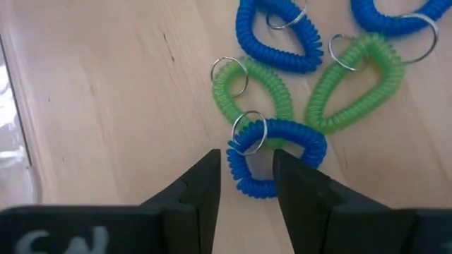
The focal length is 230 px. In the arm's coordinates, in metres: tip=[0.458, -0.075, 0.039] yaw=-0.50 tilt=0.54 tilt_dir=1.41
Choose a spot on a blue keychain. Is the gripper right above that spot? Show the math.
Blue keychain: at (260, 188)
Spot straight below the gripper: (250, 164)
Gap right in the image ≈ 0.006 m
Gap up in the image ≈ -0.014 m
Image right, in the arm's axes = (cos(yaw), sin(yaw)) = (cos(-0.50), sin(-0.50)) = (0.878, -0.479)
Image up, in the arm's axes = (-sin(yaw), cos(yaw)) = (0.479, 0.878)
Move = gap right × image right + gap up × image up = 0.006 × (0.878, -0.479) + (-0.014) × (0.479, 0.878) = (-0.001, -0.015) m
New position = tip + move = (0.458, -0.075) + (-0.001, -0.015) = (0.457, -0.090) m
Length of the move = √((-0.001)² + (-0.015)²) = 0.015 m
Lined up (within 0.02 m)? 0.015 < 0.02, so yes
